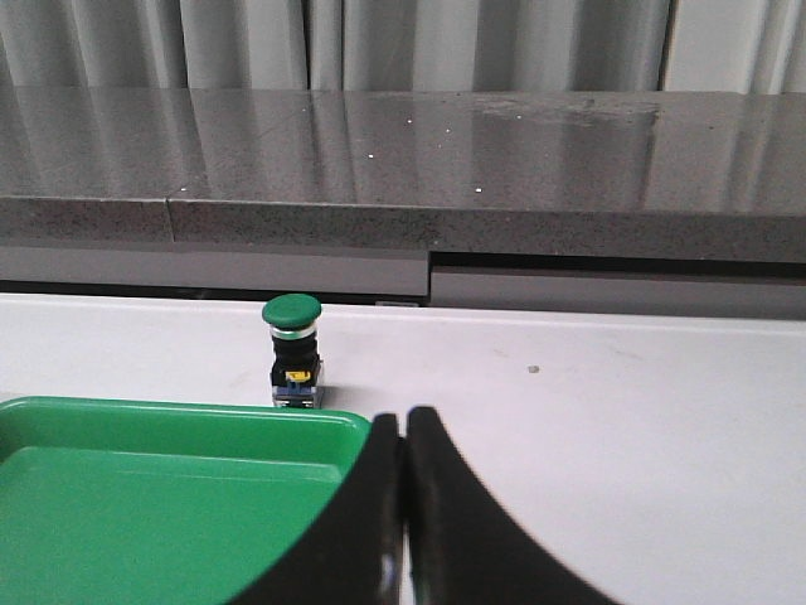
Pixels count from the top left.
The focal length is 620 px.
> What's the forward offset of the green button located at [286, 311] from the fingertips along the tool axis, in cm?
26.5 centimetres
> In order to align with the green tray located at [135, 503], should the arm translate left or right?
left
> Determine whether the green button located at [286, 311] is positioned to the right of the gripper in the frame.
no
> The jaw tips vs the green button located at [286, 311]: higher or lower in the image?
lower
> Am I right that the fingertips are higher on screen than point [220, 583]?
yes
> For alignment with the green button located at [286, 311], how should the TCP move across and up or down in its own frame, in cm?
left by 7.6 centimetres, down by 8.1 centimetres
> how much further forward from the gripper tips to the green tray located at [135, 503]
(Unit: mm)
187 millimetres
